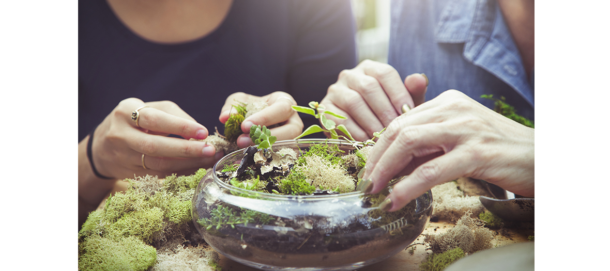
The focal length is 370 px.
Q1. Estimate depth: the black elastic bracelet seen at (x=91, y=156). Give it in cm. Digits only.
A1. 41.1

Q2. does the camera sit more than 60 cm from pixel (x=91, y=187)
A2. no

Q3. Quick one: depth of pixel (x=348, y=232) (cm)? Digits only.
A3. 20.8

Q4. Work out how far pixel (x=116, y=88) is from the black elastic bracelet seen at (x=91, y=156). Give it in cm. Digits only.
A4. 9.5

